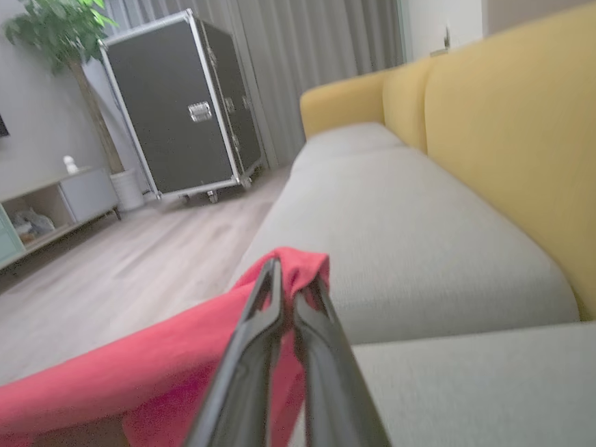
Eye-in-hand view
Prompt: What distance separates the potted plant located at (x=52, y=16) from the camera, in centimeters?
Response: 249.7 centimeters

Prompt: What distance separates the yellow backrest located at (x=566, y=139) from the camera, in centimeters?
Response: 50.4 centimeters

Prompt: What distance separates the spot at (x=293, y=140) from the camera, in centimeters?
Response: 355.2 centimeters

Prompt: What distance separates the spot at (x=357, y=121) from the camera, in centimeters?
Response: 257.0 centimeters

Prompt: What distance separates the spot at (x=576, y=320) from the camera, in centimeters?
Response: 47.1 centimeters

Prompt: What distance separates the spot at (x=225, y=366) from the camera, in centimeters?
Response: 6.6 centimeters

